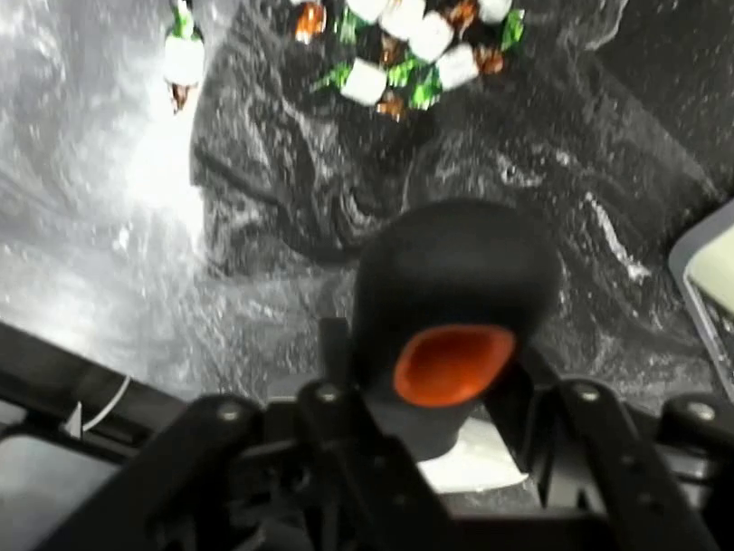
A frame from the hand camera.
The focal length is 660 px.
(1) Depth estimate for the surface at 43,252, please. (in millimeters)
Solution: I'd estimate 393 millimeters.
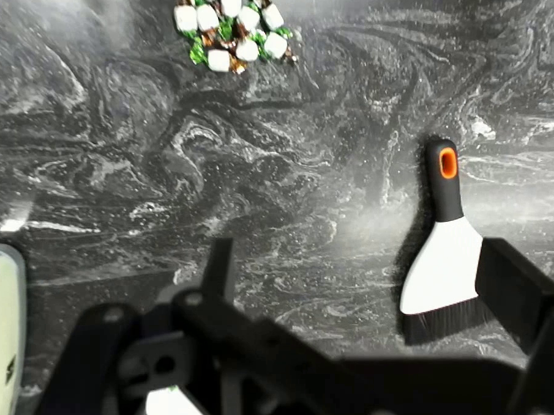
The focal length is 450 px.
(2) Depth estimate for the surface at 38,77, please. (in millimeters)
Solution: I'd estimate 440 millimeters.
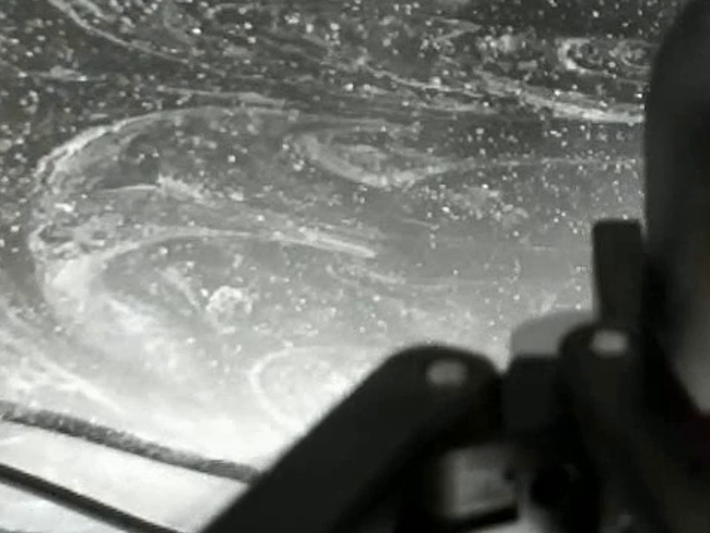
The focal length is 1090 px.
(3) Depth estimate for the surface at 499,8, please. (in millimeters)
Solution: I'd estimate 315 millimeters.
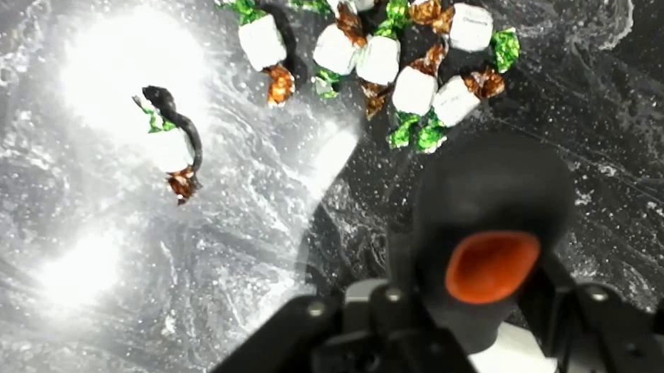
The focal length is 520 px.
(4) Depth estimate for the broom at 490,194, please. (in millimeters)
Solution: I'd estimate 128 millimeters.
